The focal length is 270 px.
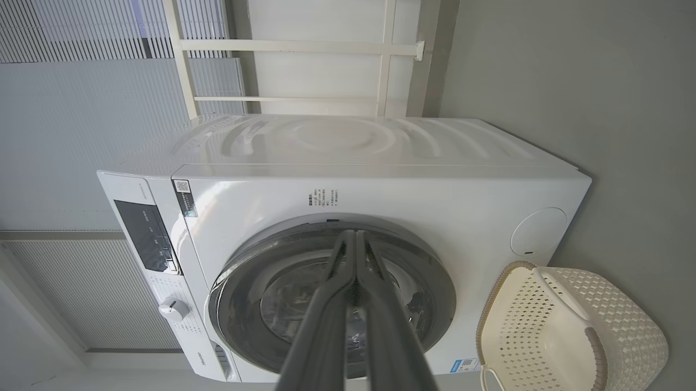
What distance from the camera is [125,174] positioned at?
391mm

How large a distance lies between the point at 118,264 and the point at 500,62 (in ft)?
6.692

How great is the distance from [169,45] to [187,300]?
3.332ft

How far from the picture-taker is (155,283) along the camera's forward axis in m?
0.494

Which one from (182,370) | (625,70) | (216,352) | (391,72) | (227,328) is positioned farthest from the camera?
(182,370)

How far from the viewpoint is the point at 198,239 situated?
44.0 centimetres

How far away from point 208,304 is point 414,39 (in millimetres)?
1167

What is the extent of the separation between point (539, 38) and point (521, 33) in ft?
0.227

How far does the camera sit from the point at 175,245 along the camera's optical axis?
0.446 m

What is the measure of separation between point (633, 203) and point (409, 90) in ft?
3.055

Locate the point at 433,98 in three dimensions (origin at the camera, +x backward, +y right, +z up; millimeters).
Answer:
(-1044, 333, 380)

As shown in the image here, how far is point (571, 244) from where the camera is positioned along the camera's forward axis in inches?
18.68

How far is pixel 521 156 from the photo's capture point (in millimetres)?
493

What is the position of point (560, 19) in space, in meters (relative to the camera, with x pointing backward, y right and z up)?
(-0.490, 0.408, 0.337)

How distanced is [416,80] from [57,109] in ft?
5.106

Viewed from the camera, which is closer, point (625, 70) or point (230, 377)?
point (625, 70)

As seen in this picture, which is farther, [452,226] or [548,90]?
[548,90]

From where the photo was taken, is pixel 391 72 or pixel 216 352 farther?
pixel 391 72

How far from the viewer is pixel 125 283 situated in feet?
5.079

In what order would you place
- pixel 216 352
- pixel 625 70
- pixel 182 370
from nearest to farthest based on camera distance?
pixel 625 70 → pixel 216 352 → pixel 182 370

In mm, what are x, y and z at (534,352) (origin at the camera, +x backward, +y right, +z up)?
(-530, 380, -325)

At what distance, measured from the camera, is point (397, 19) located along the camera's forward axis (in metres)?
1.054

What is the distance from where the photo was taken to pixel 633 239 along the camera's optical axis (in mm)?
368
